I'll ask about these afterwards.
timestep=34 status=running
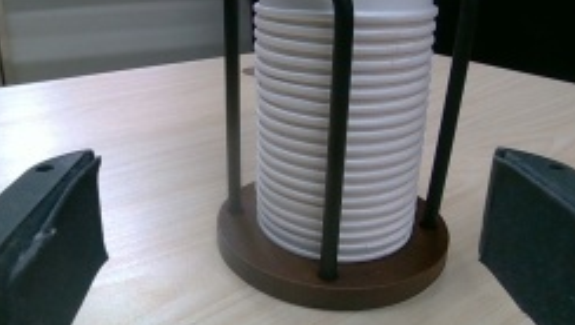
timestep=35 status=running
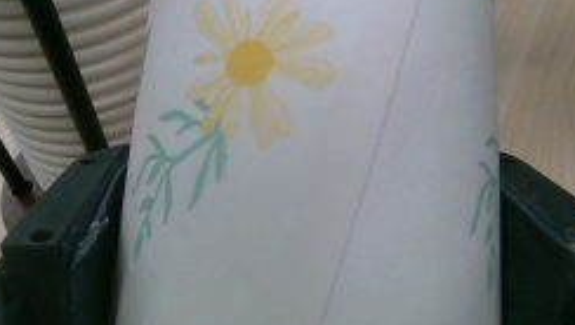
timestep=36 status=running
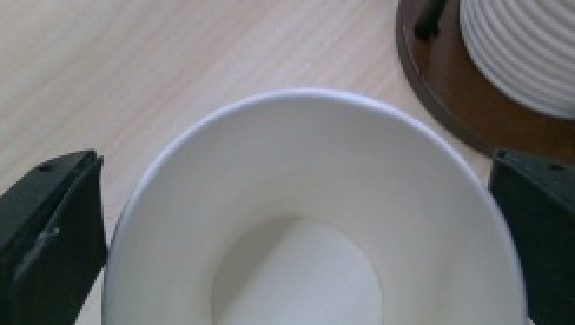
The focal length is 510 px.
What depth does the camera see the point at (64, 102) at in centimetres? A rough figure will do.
approx. 18 cm

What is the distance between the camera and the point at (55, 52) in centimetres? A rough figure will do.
approx. 19 cm

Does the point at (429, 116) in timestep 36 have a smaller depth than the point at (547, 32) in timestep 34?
yes

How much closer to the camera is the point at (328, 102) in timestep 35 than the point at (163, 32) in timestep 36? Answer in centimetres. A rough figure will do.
14 cm

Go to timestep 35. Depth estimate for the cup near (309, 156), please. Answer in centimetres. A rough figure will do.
approx. 5 cm

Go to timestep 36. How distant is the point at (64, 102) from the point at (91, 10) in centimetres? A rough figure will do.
approx. 4 cm

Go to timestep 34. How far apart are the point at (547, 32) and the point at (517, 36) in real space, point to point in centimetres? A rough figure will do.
approx. 5 cm

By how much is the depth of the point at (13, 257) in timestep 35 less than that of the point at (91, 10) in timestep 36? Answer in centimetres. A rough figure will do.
13 cm

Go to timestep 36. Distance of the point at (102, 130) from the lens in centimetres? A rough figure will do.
approx. 18 cm

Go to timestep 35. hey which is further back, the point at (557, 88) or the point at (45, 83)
the point at (557, 88)

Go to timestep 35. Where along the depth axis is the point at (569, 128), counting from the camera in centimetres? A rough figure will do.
approx. 24 cm

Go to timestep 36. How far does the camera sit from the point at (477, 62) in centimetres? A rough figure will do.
approx. 18 cm

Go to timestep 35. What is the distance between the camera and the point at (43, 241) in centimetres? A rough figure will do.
approx. 6 cm

